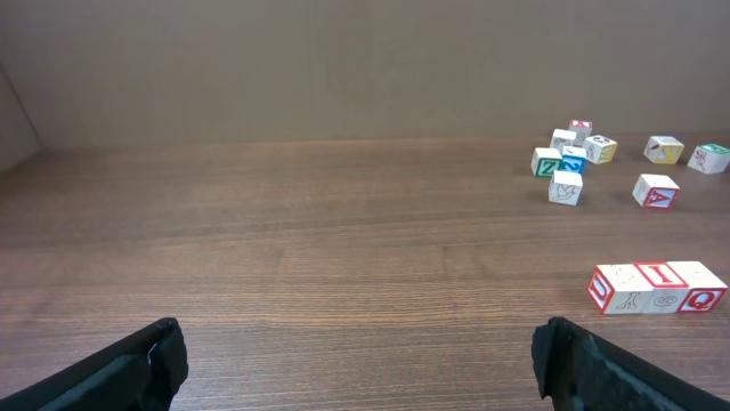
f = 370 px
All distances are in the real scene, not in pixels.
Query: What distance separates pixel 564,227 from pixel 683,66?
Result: 392 millimeters
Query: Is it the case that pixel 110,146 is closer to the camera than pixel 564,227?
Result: No
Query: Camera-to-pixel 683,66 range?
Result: 563 millimeters
